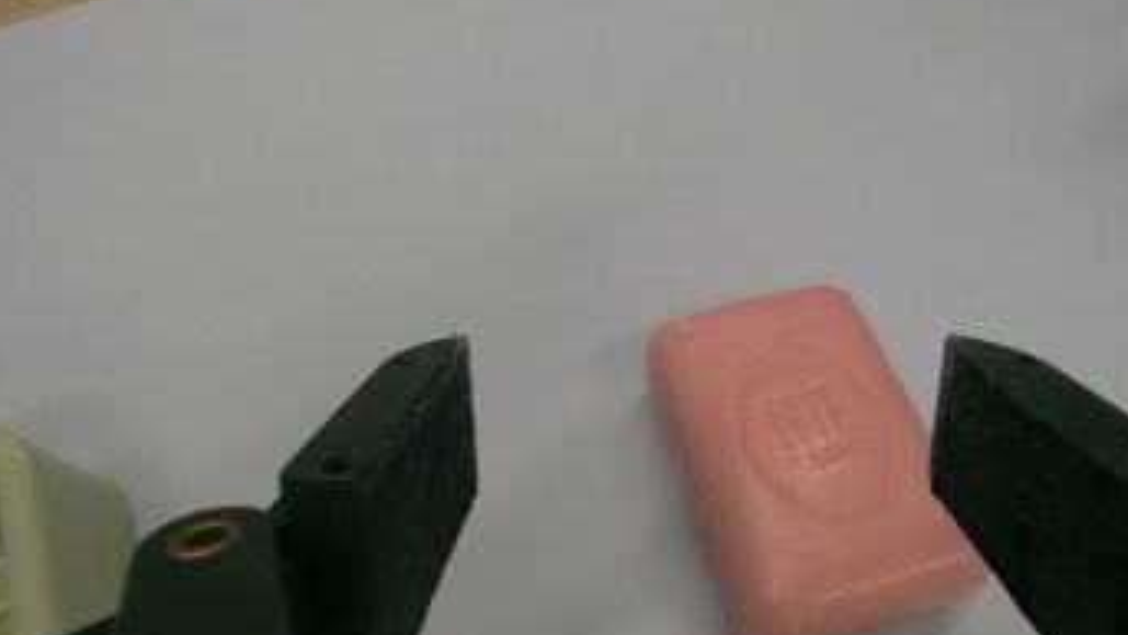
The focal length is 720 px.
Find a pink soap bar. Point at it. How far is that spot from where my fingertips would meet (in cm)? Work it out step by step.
Where the fingertips would meet: at (689, 390), depth ≈ 11.4 cm
Pink soap bar: at (843, 554), depth ≈ 13.6 cm
Ahead = object depth - fingertip depth = 13.6 - 11.4 = 2.2 cm
Right of the fingertips ≈ 3.1 cm
Down from the fingertips ≈ 3.3 cm
Total distance = sqrt(ahead^2 + right^2 + down^2) = sqrt(2.2^2 + 3.1^2 + 3.3^2) = 5.0 cm
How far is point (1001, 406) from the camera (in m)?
0.08
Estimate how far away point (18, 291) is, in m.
0.20
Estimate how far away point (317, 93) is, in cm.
25.1
